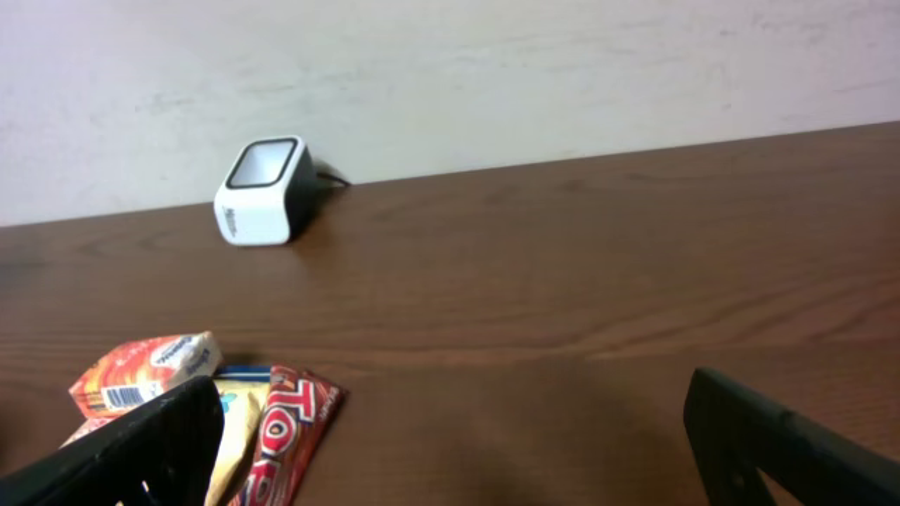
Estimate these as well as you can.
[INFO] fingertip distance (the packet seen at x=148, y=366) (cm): 27.2
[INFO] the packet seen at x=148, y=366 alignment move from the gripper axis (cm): left by 19.0 / down by 11.4
